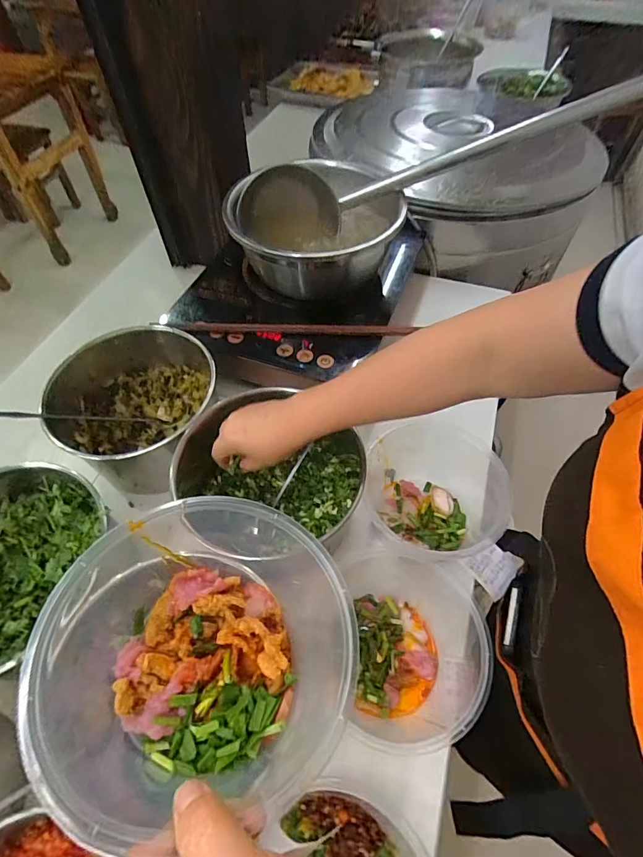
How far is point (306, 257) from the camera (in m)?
0.600
